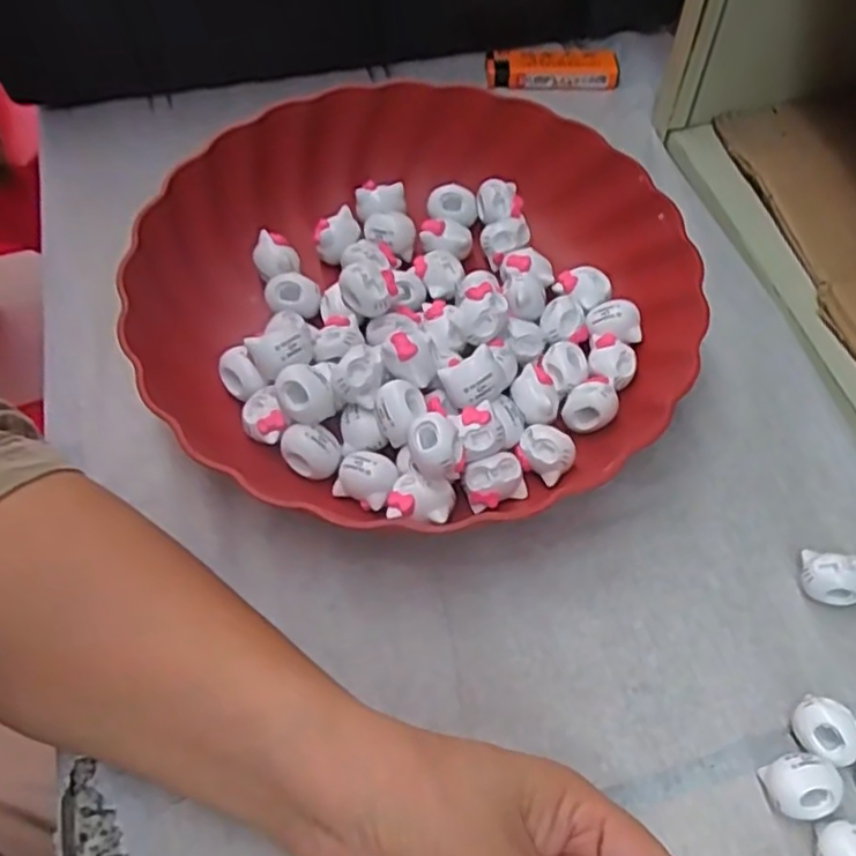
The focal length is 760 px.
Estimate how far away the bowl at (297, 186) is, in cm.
35.4
